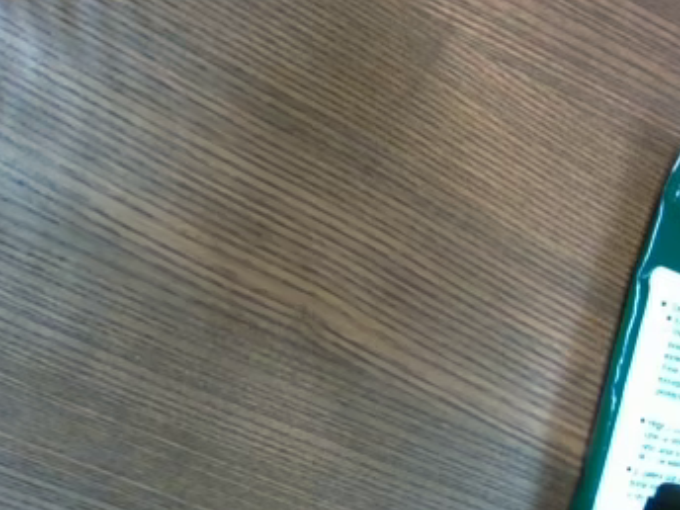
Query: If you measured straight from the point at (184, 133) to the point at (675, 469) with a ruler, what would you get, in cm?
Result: 18.4 cm
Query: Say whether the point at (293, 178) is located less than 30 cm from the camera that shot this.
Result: yes
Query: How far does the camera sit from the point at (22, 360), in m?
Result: 0.175 m
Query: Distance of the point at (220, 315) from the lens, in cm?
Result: 18.4 cm
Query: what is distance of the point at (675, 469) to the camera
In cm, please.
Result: 20.4 cm
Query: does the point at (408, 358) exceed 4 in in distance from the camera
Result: yes
